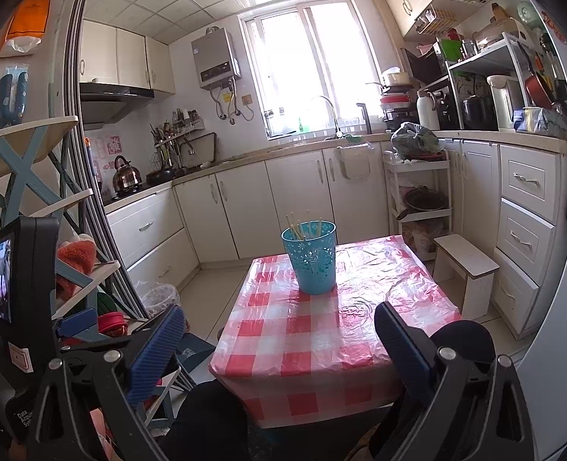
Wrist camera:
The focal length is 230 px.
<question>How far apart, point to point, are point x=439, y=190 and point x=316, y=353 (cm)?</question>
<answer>Point x=316, y=353 lies at a distance from point x=439, y=190 of about 135.7 cm.</answer>
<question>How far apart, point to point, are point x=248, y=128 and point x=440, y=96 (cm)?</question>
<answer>Point x=440, y=96 lies at a distance from point x=248, y=128 of about 156.8 cm.</answer>
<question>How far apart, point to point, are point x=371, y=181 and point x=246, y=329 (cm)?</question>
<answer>Point x=246, y=329 lies at a distance from point x=371, y=181 of about 121.9 cm.</answer>
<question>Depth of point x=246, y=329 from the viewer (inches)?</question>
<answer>Relative to the camera, point x=246, y=329 sits at a depth of 19.7 in.</answer>
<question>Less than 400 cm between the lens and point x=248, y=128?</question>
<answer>yes</answer>
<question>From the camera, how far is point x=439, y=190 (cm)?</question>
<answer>The estimated depth of point x=439, y=190 from the camera is 124.3 cm.</answer>
